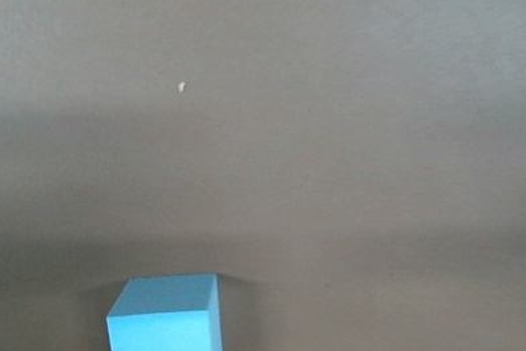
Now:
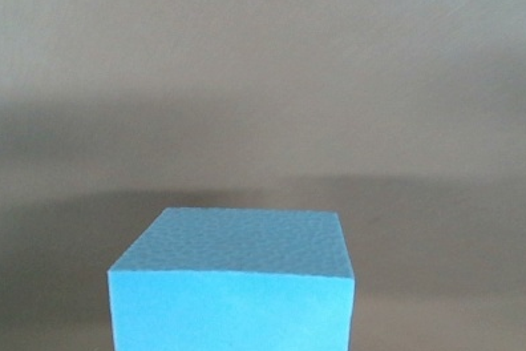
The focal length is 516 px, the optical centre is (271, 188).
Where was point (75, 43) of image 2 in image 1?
[116, 150]
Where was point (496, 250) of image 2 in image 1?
[412, 310]
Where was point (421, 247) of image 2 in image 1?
[358, 306]
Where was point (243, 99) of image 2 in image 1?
[234, 195]
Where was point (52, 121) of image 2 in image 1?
[94, 203]
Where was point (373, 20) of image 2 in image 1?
[328, 147]
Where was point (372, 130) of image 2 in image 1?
[325, 221]
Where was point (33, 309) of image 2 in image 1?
[66, 339]
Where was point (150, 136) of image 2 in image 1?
[166, 217]
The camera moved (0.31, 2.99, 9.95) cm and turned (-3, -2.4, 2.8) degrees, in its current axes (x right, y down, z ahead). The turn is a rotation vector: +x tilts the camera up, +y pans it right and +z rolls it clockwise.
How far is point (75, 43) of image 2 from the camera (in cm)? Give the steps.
Match in image 1: (116, 150)
Lens distortion: small
Without the rotation = (116, 150) rotated by (3, 2.4, -2.8) degrees = (136, 130)
Parallax in y = 130 - 43 = 87 px
Pixels from centre = 130 - 188 = -58 px
Depth = (focal length × move down - pixels from centre × move ahead) / parallax = (516 × 2.99 - (-58) × 9.95) / 87 = (1542.84 - (-577.1)) / 87 = 2119.94 / 87 = 24.4 cm
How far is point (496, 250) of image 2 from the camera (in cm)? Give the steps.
Match in image 1: (412, 310)
Lens distortion: small
Without the rotation = (412, 310) rotated by (3, 2.4, -2.8) degrees = (439, 276)
Parallax in x = 439 - 496 = -57 px
Pixels from centre = 439 - 271 = 168 px
Depth = (focal length × move right - pixels from centre × move ahead) / parallax = (516 × 0.31 - 168 × 9.95) / (-57) = (159.96 - 1671.6) / (-57) = -1511.64 / (-57) = 26.5 cm
